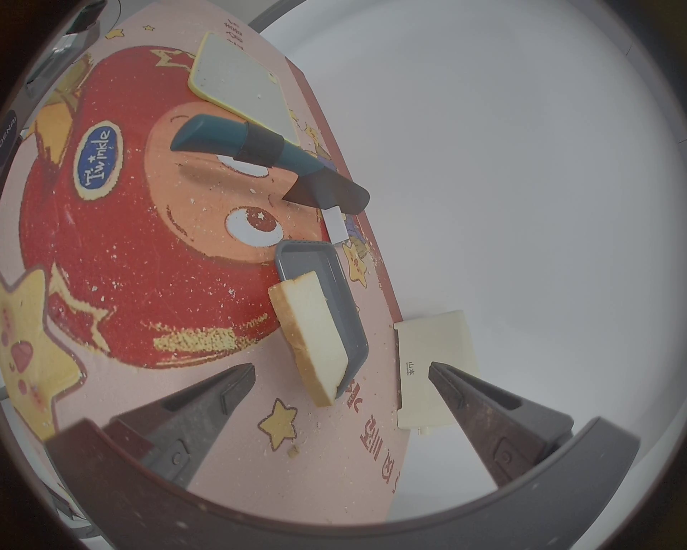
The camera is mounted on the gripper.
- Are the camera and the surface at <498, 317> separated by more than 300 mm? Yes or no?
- Yes
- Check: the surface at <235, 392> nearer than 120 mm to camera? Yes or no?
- Yes
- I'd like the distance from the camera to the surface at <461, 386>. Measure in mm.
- 68 mm
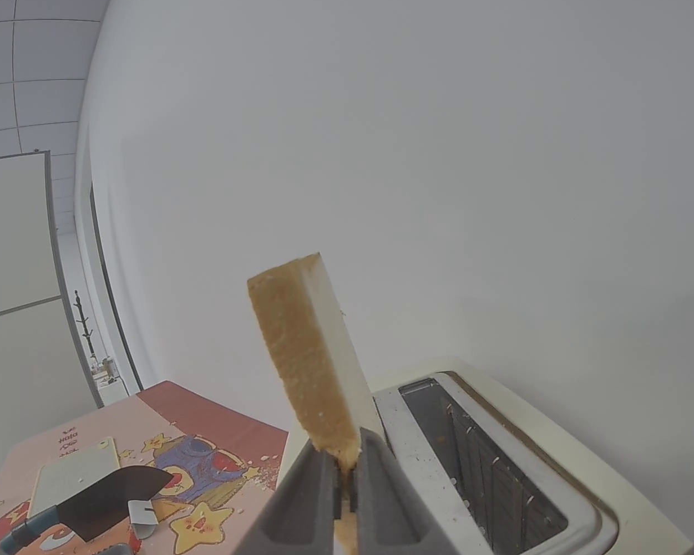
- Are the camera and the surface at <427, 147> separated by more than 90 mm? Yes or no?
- Yes
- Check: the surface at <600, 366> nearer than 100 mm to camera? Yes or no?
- No
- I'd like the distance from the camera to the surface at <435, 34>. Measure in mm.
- 182 mm
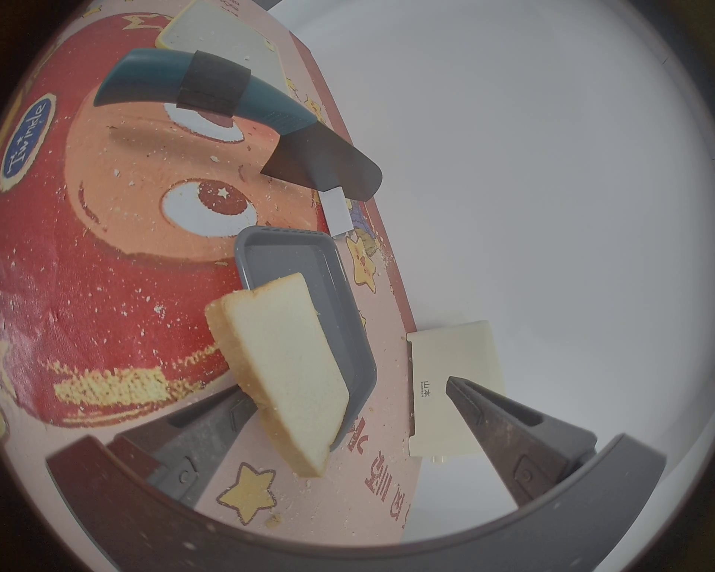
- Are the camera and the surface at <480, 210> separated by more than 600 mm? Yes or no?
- No
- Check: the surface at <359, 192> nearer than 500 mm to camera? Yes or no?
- Yes
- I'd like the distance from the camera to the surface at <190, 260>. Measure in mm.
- 80 mm
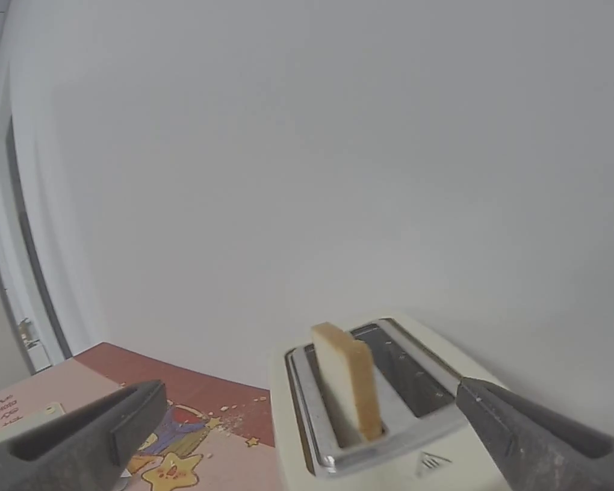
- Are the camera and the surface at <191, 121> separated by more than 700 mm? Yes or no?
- No
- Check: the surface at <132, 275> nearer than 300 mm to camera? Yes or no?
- No
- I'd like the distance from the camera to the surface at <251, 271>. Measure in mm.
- 438 mm
